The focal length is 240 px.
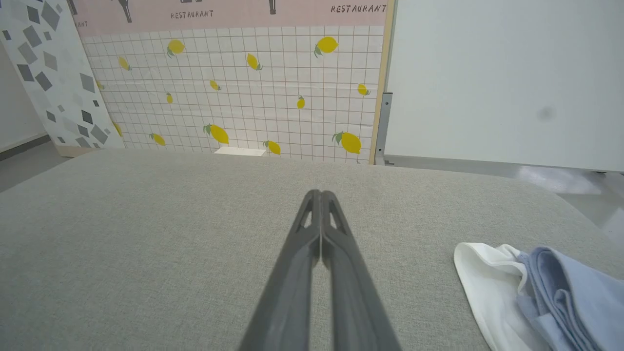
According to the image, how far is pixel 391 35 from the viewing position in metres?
0.830

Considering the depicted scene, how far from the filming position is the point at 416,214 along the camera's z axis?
0.342 meters

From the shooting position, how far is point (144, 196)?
39.0 cm

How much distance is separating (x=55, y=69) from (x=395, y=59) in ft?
5.135

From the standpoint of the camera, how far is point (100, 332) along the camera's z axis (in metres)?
0.217

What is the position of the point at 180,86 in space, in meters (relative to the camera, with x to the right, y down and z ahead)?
(-0.565, -0.376, 1.015)

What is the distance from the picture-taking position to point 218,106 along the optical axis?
1026 mm

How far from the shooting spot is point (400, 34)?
88.1 centimetres

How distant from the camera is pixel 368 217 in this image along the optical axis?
1.103ft

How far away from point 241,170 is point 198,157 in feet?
0.444

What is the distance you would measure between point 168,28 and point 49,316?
1012 mm

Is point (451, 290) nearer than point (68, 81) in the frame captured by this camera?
Yes

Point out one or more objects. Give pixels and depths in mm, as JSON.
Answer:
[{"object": "plain pale wall", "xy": [502, 83], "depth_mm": 903}]

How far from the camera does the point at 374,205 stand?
1.178 feet

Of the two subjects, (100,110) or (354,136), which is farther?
(100,110)

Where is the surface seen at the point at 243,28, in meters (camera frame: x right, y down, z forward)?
(-0.246, -0.523, 0.854)

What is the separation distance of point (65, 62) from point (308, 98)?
115.8cm

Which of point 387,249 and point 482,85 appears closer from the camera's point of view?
point 387,249
